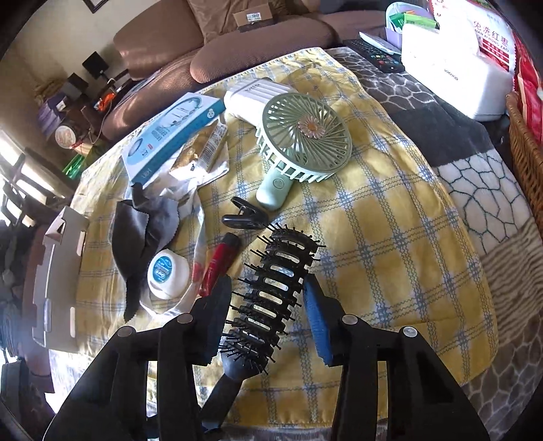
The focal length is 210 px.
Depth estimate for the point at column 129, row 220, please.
Estimated at 8.4 inches.

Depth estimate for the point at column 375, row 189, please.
Estimated at 6.0 inches.

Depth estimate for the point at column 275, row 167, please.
Estimated at 6.4 inches.

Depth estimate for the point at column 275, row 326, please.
Estimated at 4.4 inches.

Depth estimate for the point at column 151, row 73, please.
Estimated at 38.0 inches.

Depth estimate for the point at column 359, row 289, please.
Estimated at 5.1 inches.

